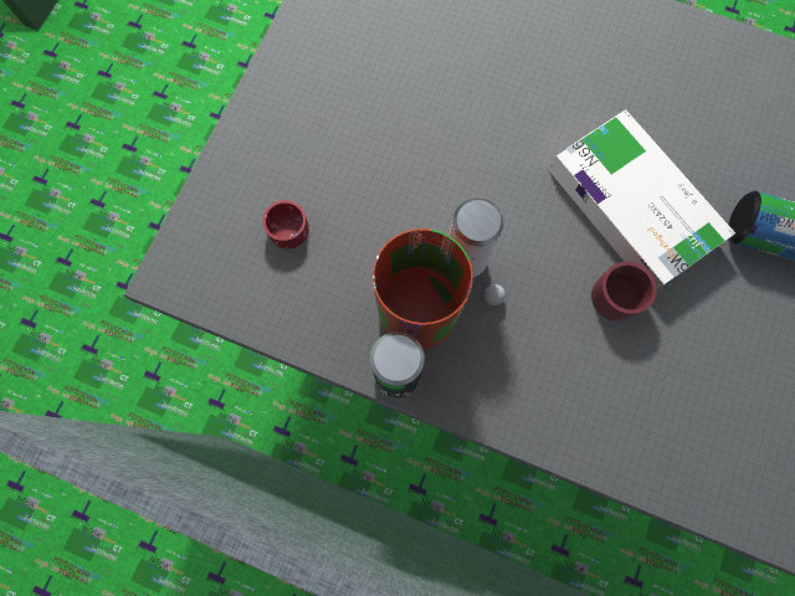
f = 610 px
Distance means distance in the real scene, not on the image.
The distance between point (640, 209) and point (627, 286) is 0.094 m.
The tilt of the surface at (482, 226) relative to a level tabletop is 0°.
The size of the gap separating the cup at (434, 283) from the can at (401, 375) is 0.007 m.
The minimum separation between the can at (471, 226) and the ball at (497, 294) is 0.018 m.
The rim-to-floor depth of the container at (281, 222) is 0.027 m.
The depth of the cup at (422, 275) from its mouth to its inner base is 0.145 m.
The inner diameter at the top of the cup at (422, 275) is 0.094 m.
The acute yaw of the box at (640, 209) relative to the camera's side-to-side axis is 55°.
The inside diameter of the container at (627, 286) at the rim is 0.053 m.
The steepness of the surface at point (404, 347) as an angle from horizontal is 0°.
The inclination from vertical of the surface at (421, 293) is 90°.
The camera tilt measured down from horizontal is 75°.
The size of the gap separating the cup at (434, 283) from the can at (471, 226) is 0.012 m.
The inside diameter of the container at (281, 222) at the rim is 0.045 m.
